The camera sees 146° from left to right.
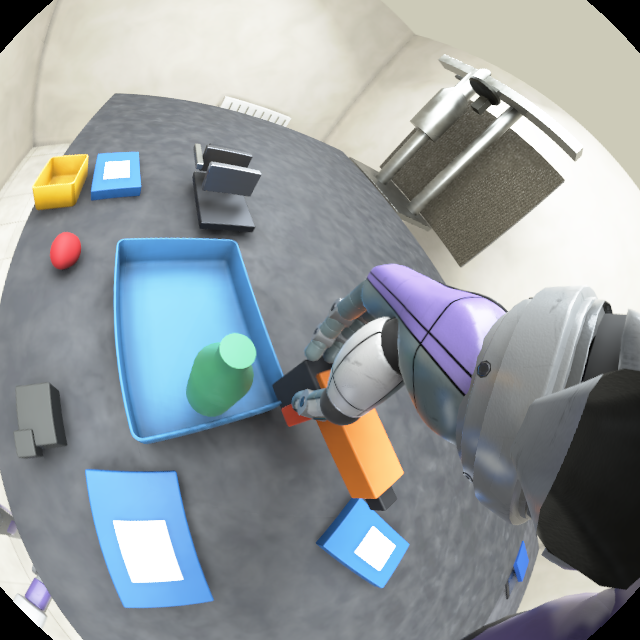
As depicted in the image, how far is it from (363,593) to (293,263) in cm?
53.0

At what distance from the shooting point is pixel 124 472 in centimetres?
14.1

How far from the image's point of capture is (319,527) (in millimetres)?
222

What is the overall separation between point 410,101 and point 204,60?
1776 millimetres

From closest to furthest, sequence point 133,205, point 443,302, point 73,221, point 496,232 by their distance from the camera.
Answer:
point 443,302, point 73,221, point 133,205, point 496,232

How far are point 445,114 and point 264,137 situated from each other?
0.92 meters

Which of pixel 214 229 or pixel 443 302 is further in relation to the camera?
pixel 214 229

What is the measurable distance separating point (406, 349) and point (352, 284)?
43.5 centimetres

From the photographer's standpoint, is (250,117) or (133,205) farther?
(250,117)

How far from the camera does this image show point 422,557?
25.0 cm

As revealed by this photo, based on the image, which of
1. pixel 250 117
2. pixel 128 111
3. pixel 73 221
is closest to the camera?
pixel 73 221

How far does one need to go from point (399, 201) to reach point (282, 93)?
171.2 centimetres

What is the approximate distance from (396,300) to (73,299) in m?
0.33

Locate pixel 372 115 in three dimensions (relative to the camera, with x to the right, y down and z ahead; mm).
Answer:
(508, -1977, 1825)

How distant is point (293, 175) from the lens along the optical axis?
0.64 metres

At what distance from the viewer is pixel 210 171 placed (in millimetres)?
311

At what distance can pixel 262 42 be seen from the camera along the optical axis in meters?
1.09

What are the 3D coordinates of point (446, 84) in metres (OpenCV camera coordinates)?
(1.044, -1.943, 1.222)

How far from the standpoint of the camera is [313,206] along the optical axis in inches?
23.26

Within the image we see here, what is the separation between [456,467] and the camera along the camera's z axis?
39.7 cm

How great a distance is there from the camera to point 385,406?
0.38 meters

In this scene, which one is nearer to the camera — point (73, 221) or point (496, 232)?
point (73, 221)

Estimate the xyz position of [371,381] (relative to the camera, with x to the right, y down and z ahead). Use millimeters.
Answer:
(19, 23, 91)
